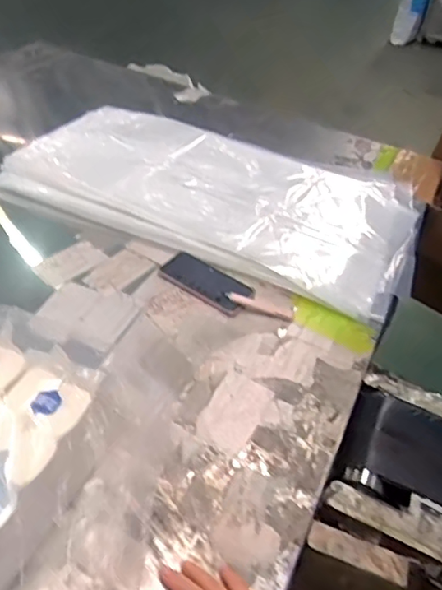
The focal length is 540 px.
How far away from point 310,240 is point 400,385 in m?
0.341

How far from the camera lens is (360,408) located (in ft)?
2.697

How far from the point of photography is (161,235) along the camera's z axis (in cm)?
103.0

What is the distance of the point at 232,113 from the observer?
1.546 metres

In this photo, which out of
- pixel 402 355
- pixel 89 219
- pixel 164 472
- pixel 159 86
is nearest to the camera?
pixel 164 472

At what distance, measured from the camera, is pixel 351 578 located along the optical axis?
2.202 feet

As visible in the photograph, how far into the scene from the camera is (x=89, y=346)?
0.831 m

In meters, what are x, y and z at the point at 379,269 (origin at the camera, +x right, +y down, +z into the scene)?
(0.303, -0.052, 1.058)

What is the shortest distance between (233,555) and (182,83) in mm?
1498

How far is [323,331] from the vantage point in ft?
3.006

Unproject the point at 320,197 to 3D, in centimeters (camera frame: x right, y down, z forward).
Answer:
(22.0, -21.8, 119.3)

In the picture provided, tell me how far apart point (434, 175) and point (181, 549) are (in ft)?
3.817

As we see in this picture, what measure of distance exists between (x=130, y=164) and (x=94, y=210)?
0.704ft

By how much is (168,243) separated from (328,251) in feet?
1.007

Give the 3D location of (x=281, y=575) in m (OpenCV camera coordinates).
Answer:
(0.065, 0.307, 0.634)

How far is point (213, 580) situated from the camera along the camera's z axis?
602 millimetres

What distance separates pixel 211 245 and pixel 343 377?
336mm

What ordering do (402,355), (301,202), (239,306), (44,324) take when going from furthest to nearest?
(402,355) > (301,202) > (239,306) > (44,324)

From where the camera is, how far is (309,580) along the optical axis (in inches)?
30.72

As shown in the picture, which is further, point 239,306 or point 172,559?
point 239,306

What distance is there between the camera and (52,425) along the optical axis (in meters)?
0.573

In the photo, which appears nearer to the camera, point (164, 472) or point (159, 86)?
point (164, 472)

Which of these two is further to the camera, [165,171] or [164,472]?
[165,171]
